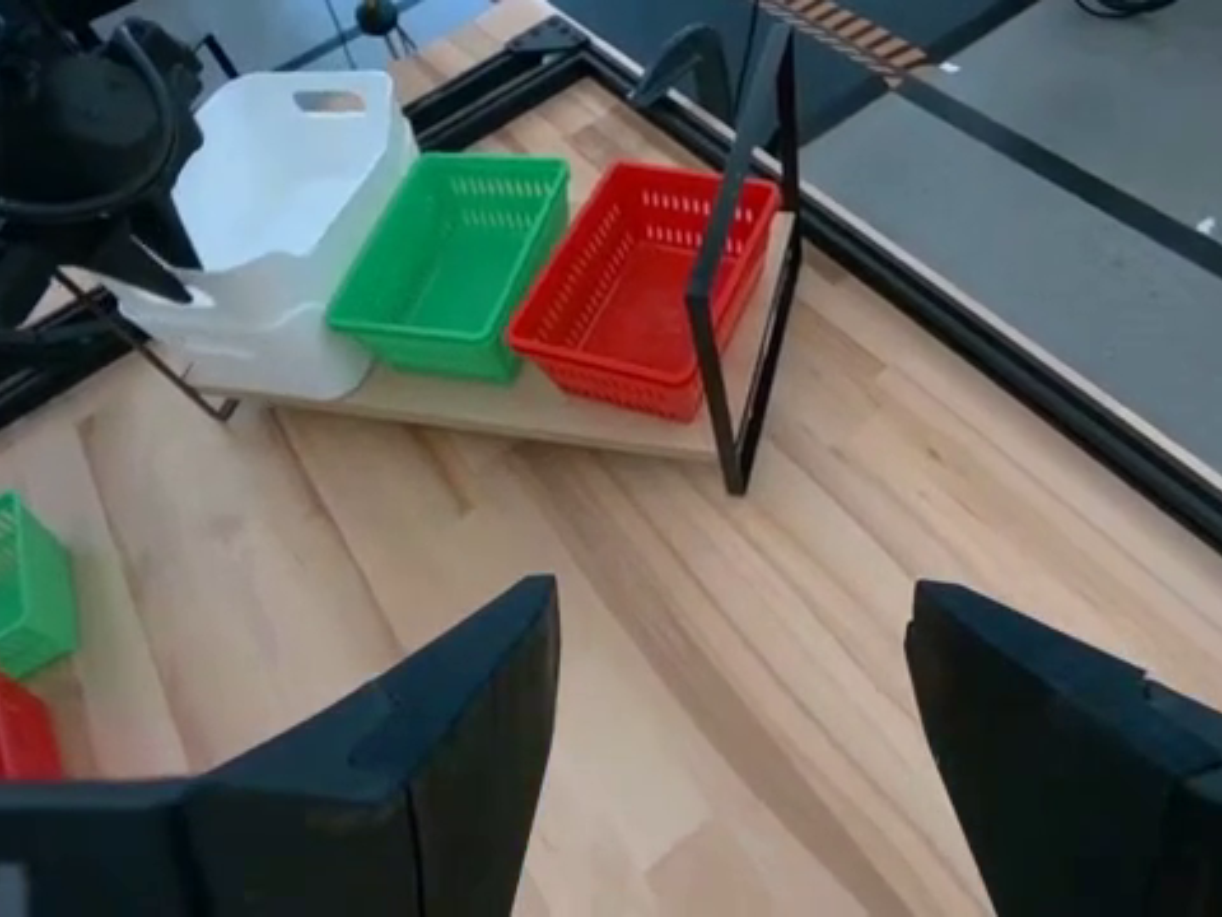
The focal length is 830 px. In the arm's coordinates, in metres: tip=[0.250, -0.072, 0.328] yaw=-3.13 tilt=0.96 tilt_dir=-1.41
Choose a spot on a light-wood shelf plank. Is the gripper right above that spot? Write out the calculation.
Light-wood shelf plank: pixel (525, 416)
Spot straight below the gripper: (829, 900)
Gap right in the image ≈ -0.161 m
Gap up in the image ≈ 0.270 m
Image right, in the arm's axes = (cos(yaw), sin(yaw)) = (cos(-3.13), sin(-3.13)) = (-1.000, -0.012)
Image up, in the arm's axes = (-sin(yaw), cos(yaw)) = (0.012, -1.000)
Move = gap right × image right + gap up × image up = -0.161 × (-1.000, -0.012) + 0.270 × (0.012, -1.000) = (0.164, -0.268) m
Target = tip + move = (0.250, -0.072) + (0.164, -0.268) = (0.414, -0.340) m
Length of the move = √(0.164² + (-0.268)²) = 0.314 m
Lined up (within 0.02 m)? 0.314 ≥ 0.02, so no
